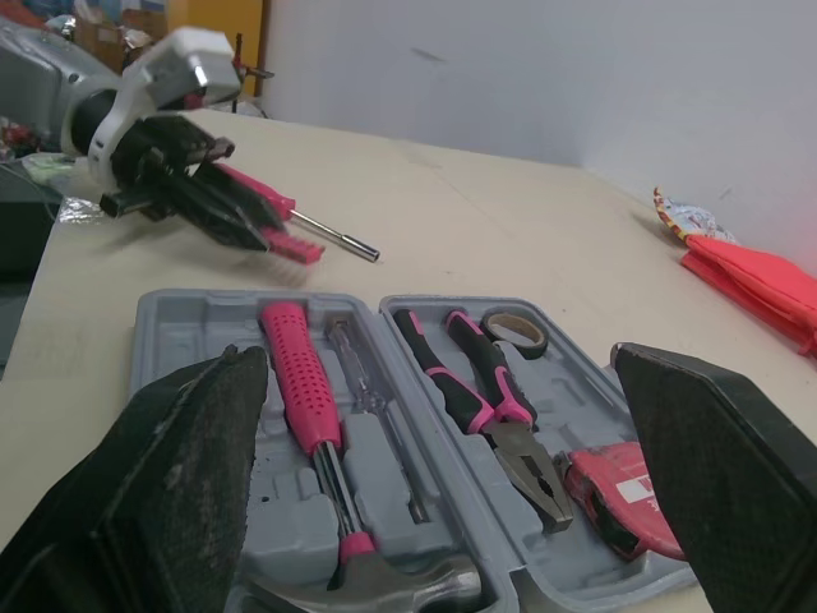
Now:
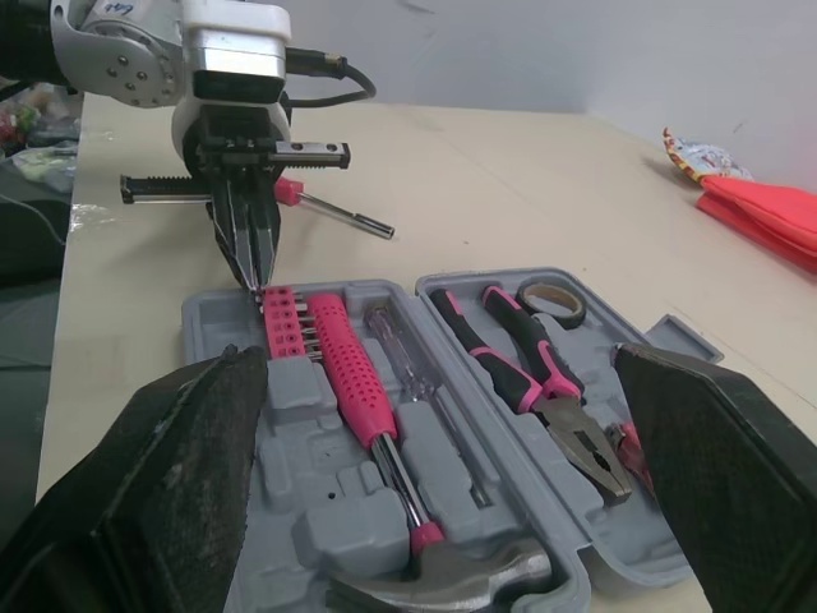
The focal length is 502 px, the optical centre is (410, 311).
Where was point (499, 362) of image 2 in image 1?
[454, 382]
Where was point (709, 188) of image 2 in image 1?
[693, 246]
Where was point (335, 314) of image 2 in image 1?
[293, 323]
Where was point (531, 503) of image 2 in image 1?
[467, 523]
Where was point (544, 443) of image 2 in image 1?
[489, 465]
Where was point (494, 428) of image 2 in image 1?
[441, 446]
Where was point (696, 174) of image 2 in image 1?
[682, 233]
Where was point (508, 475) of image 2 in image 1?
[449, 493]
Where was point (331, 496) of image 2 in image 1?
[264, 499]
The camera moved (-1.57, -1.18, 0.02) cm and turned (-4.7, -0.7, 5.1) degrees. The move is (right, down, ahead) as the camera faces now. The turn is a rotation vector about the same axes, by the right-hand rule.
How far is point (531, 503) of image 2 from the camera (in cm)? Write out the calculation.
Same point in image 1: (467, 523)
Lens distortion: small
Without the rotation = (467, 523) rotated by (4.7, 0.7, -5.1) degrees = (488, 470)
Disparity in x = 488 - 531 = -43 px
Pixels from centre = 488 - 410 = 78 px
Depth = (focal length × move right - pixels from centre × move ahead) / disparity = (502 × (-1.57) - 78 × 0.02) / (-43) = (-788.14 - 1.56) / (-43) = -789.7 / (-43) = 18.4 cm
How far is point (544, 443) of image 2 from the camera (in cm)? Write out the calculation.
Same point in image 1: (489, 465)
Lens distortion: small
Without the rotation = (489, 465) rotated by (4.7, 0.7, -5.1) degrees = (505, 414)
Disparity in x = 505 - 544 = -39 px
Pixels from centre = 505 - 410 = 95 px
Depth = (focal length × move right - pixels from centre × move ahead) / disparity = (502 × (-1.57) - 95 × 0.02) / (-39) = (-788.14 - 1.9) / (-39) = -790.04 / (-39) = 20.3 cm
